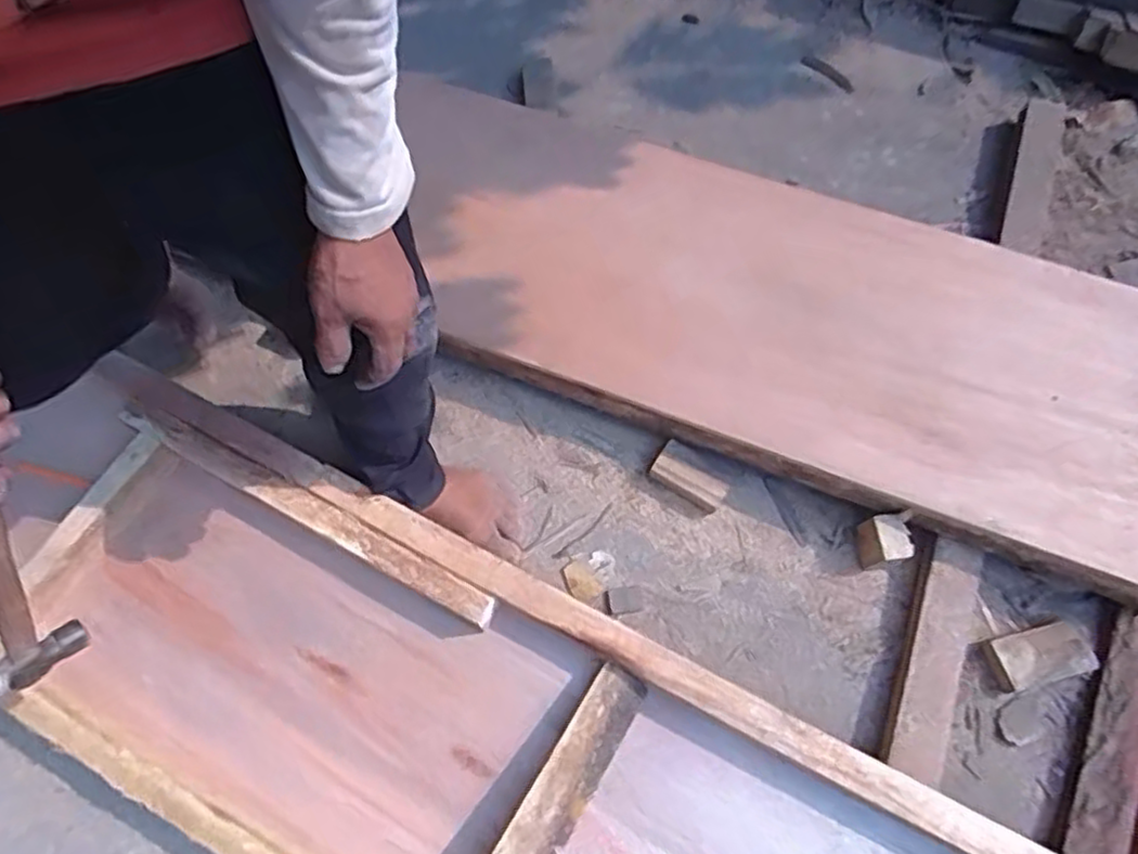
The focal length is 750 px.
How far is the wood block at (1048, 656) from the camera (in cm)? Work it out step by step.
Edges: (991, 669), (1088, 642)
Real size ≈ 12.1 cm
Apparent size = √((1088 - 991)² + (669 - 642)²) = 101 px
Depth = focal length · real size / apparent size = 750 · 12.1 / 101 = 89.9 cm
